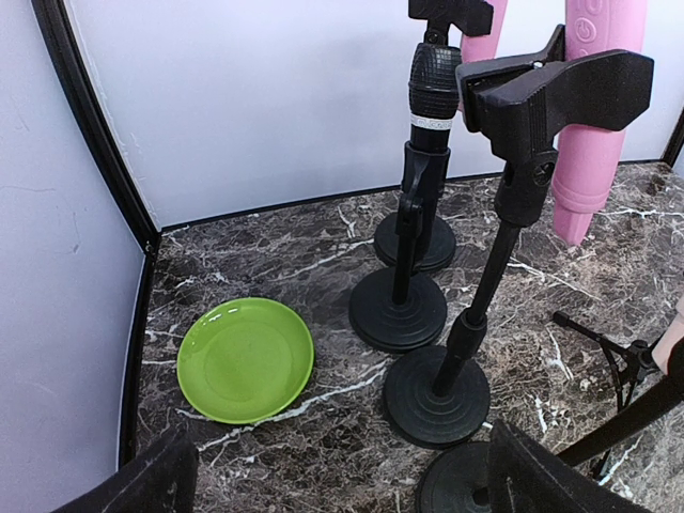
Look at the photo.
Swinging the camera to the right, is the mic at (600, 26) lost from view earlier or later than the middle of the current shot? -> later
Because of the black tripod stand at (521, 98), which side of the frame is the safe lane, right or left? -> left
